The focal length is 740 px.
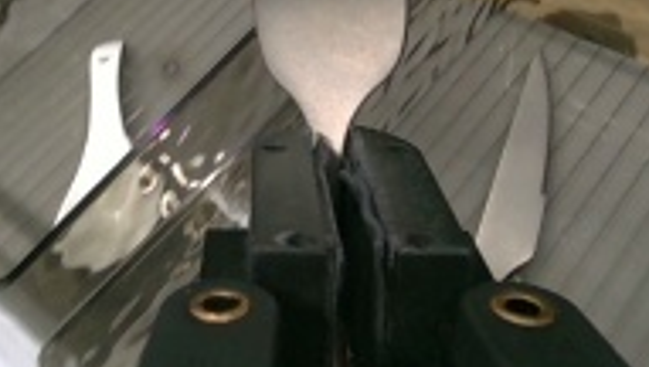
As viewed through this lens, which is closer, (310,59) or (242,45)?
(310,59)

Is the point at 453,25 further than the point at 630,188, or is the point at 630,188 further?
the point at 453,25

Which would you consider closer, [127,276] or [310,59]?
[310,59]

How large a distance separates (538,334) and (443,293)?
1.0 centimetres

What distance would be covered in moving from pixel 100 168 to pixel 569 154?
191 mm

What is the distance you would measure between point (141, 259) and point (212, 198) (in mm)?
31

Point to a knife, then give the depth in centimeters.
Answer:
[511,168], 29.5 centimeters

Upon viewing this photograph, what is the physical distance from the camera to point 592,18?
32.6cm

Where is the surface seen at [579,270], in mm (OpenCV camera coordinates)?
(90, 30, 277)

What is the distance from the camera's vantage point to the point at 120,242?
0.244m

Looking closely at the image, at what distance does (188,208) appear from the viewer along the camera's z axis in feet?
0.717

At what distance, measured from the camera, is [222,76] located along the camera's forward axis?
0.801 ft

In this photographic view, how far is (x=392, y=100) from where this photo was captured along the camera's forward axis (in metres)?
0.302

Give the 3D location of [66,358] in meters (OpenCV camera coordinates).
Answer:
(-0.072, 0.048, 0.202)

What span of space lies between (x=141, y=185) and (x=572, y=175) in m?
0.166

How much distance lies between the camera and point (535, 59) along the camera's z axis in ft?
1.058

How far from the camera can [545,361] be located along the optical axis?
65mm

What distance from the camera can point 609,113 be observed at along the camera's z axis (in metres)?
0.310
